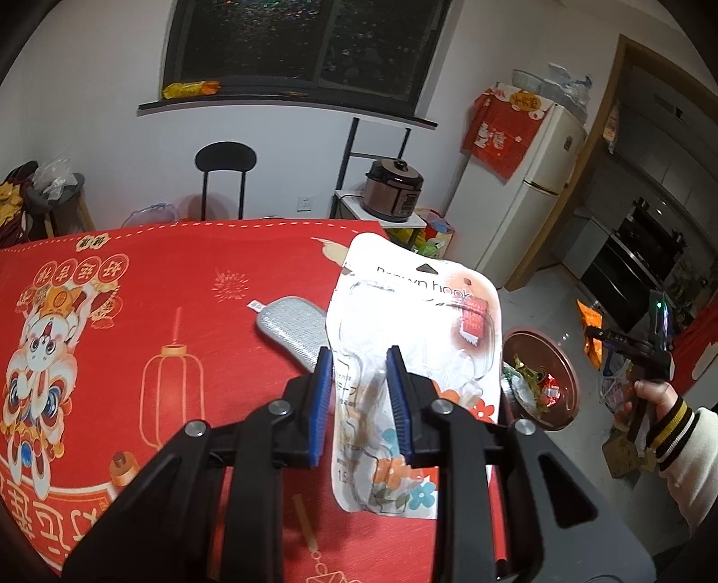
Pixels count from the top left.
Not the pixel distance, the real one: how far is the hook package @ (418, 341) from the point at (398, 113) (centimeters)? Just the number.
155.8

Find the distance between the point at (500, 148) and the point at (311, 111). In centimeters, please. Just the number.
105.6

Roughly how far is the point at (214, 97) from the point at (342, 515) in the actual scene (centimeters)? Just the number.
135.8

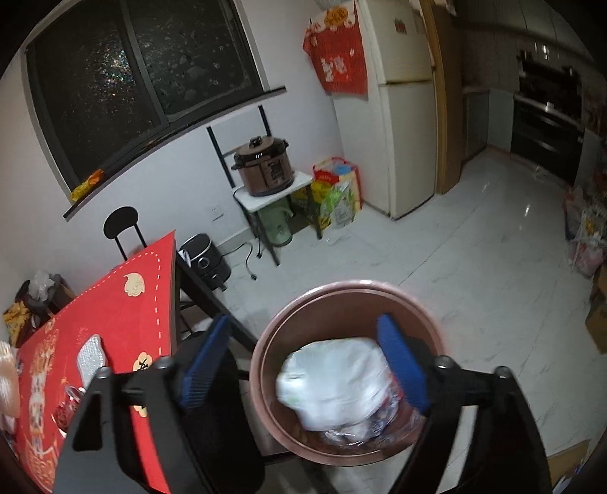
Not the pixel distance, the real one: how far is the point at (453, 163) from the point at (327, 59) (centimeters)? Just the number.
114.2

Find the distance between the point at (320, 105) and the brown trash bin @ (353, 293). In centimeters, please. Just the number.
150.1

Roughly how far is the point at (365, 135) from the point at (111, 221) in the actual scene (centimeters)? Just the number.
144.7

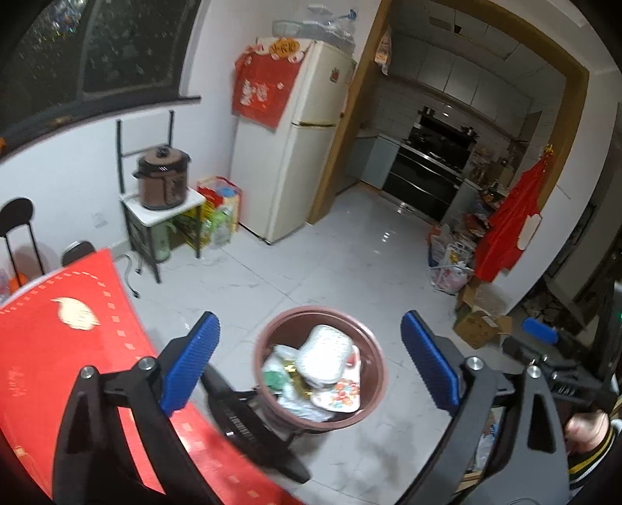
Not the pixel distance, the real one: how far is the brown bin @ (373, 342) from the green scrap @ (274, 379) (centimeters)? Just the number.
21.3

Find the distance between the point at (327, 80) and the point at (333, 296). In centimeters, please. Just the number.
129.8

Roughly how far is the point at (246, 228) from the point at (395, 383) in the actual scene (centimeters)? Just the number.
145.2

